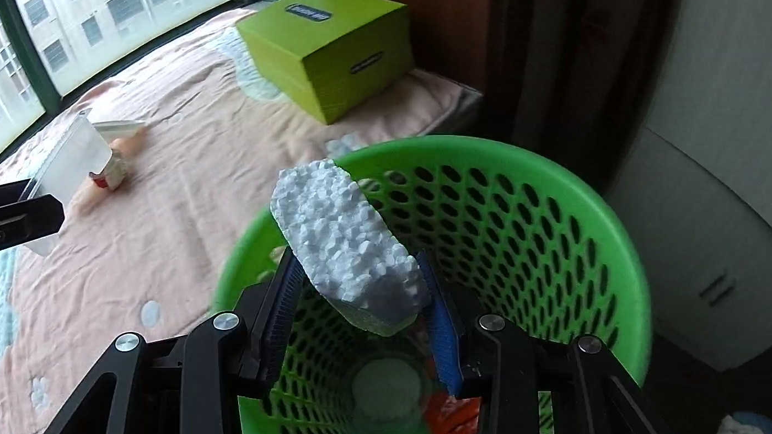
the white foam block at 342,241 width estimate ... 2.7 centimeters
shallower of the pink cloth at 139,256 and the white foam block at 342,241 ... The white foam block
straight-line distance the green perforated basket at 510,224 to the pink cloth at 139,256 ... 34.4 centimeters
